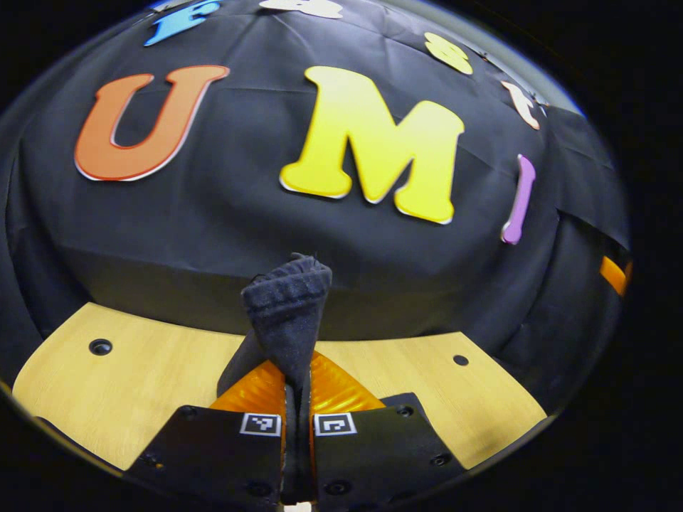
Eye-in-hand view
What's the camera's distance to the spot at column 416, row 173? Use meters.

~0.374 m

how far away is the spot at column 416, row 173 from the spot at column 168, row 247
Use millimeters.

~457 mm

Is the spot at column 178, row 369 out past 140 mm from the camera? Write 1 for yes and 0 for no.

1

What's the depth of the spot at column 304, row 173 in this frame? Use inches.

~12.5 in

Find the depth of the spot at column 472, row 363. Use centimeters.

~46.0 cm

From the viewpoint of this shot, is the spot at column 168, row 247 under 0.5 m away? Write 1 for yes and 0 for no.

1

